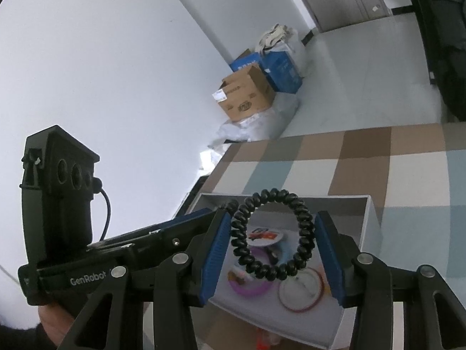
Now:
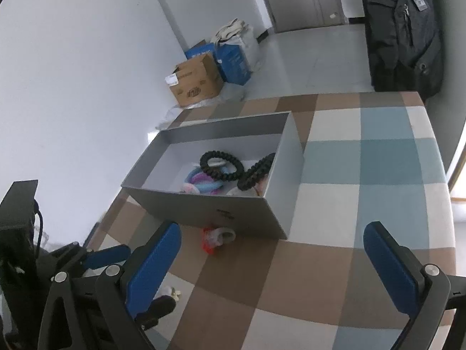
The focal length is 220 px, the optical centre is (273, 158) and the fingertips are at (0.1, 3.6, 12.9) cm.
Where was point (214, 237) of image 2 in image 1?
[269, 337]
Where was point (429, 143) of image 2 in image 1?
out of view
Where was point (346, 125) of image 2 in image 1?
[431, 180]
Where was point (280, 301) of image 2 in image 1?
out of view
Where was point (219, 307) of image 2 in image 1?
out of view
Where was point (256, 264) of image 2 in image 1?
out of view
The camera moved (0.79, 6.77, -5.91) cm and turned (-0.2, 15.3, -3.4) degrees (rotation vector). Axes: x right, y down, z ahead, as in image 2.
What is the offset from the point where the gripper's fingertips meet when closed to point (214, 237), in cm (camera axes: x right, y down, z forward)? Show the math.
In image 1: (269, 337)
Lens distortion: too large to triangulate
Depth by eye: about 18.1 cm
Right of the camera: about -5.3 cm
Down from the camera: about 7.0 cm
From the fingertips = (right, down, depth) - fingertips = (-5.3, 7.0, 18.1) - (0.1, 3.6, 12.9) = (-5.4, 3.4, 5.2) cm
Between the fingers? no
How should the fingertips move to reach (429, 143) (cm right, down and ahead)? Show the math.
In image 1: out of view, so can't triangulate
Depth by eye: about 19.3 cm
Right of the camera: about 16.9 cm
Down from the camera: about -1.7 cm
From the fingertips = (right, down, depth) - fingertips = (16.9, -1.7, 19.3) - (0.1, 3.6, 12.9) = (16.8, -5.3, 6.4) cm
Between the fingers? no
